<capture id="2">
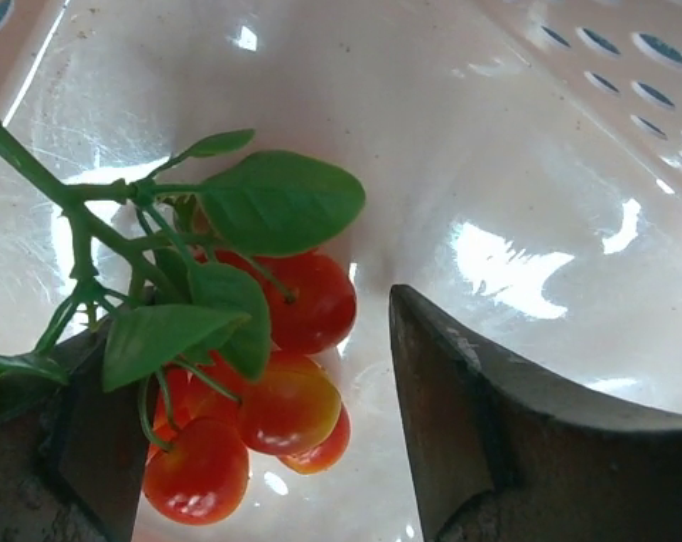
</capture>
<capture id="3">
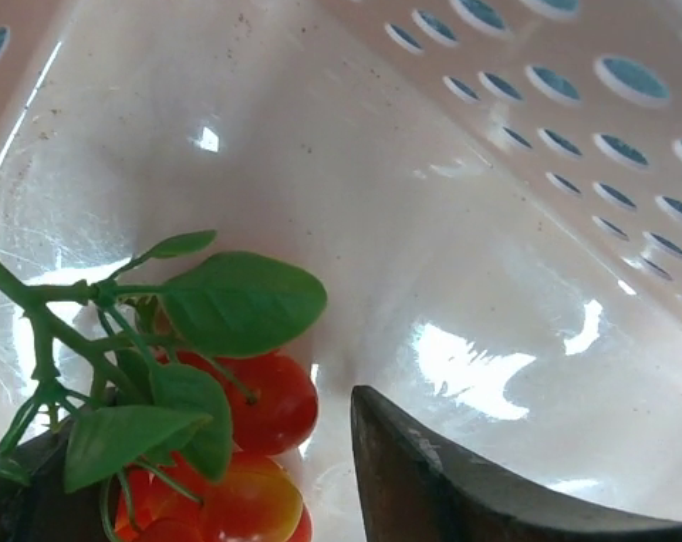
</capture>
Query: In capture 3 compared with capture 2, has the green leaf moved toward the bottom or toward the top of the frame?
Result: Toward the bottom.
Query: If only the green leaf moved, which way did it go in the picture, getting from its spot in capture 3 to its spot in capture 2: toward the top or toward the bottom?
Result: Toward the top.
